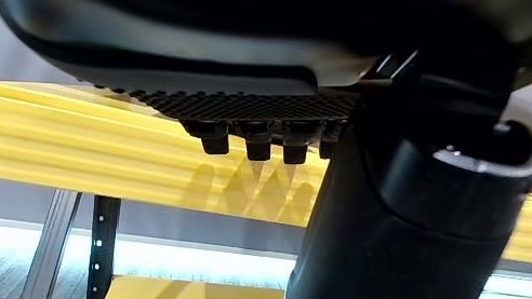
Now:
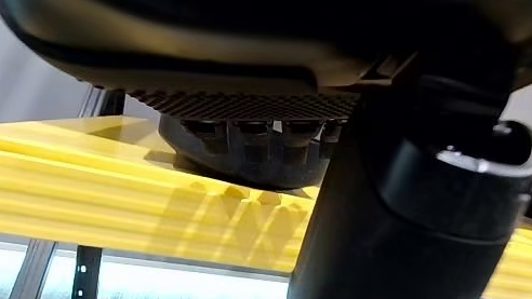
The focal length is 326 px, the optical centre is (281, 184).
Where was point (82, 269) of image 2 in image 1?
[98, 243]
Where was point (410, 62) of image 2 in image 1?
on the gripper
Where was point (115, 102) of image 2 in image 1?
hidden
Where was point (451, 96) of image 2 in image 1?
on the gripper
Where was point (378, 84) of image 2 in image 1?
on the gripper
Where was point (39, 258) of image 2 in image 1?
[58, 228]
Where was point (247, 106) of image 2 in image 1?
on the gripper
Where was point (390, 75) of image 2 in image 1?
on the gripper
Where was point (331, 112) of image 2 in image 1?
on the gripper
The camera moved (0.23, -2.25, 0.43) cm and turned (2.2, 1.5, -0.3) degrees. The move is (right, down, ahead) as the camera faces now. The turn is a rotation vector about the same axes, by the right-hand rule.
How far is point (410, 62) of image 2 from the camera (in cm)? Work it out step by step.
Match in image 1: it moves with the camera, so can't triangulate
Depth by eye ≈ 5.7 cm
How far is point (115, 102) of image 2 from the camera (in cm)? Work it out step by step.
Match in image 1: hidden, so can't triangulate
Depth by eye ≈ 54.5 cm
